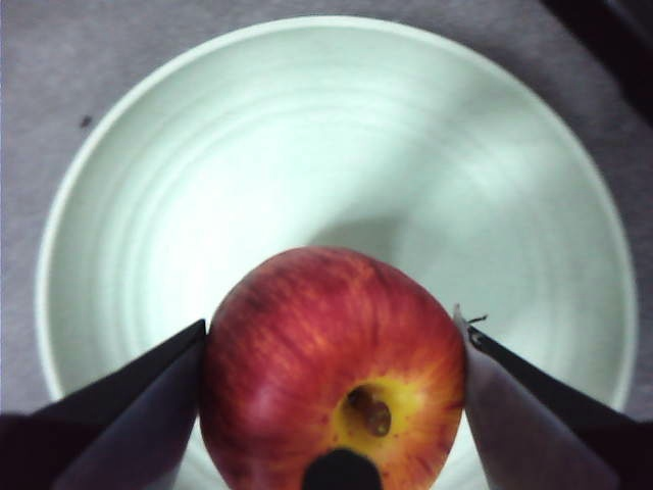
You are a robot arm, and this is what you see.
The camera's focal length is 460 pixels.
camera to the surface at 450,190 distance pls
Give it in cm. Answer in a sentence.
The range from the camera to the surface at 450,190 is 17.3 centimeters.
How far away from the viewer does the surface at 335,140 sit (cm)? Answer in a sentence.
Measured from the camera, the surface at 335,140 is 17.5 centimeters away.
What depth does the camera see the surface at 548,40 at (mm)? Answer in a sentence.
From where the picture was taken, the surface at 548,40 is about 173 millimeters away.
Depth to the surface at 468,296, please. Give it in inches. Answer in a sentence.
The z-distance from the camera to the surface at 468,296 is 7.0 inches.
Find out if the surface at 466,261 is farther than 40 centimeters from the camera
nope
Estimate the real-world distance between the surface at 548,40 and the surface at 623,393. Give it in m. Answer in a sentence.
A straight line from the surface at 548,40 to the surface at 623,393 would be 0.129 meters long.
